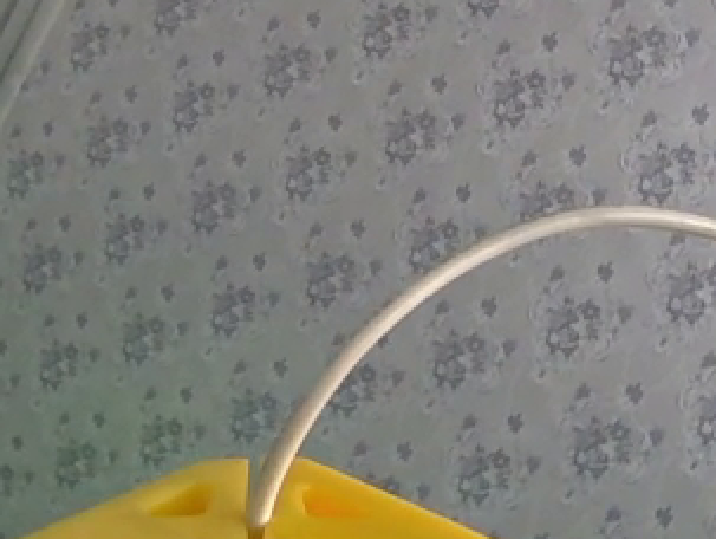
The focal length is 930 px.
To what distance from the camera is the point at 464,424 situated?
2.403ft

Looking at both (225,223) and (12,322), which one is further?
(12,322)

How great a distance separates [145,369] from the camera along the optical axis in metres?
0.791

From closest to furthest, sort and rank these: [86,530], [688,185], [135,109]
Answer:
[86,530]
[688,185]
[135,109]

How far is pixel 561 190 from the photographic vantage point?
0.706m

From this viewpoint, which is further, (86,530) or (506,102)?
(506,102)

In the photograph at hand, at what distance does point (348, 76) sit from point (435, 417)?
27.3cm

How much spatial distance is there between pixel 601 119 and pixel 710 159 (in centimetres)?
7.8

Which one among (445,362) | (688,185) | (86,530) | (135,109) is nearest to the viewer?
(86,530)

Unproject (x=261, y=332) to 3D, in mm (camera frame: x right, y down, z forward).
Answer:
(-80, 50, 765)

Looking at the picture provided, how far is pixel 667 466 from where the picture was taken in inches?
27.60

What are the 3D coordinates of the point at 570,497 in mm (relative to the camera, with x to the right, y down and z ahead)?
(151, 163, 718)

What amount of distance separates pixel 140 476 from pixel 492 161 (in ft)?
1.292

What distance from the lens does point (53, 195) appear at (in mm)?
803

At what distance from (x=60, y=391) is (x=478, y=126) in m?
0.426

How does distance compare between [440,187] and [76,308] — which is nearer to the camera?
[440,187]

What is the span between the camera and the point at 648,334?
69.9 centimetres

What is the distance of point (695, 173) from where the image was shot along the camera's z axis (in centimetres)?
68.4

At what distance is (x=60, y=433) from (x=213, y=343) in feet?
0.556

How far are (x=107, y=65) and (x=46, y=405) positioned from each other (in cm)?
30.7

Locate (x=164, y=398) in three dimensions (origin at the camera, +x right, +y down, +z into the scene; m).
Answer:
(-0.165, 0.108, 0.788)

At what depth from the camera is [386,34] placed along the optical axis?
0.728 meters

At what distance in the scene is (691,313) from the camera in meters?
0.691
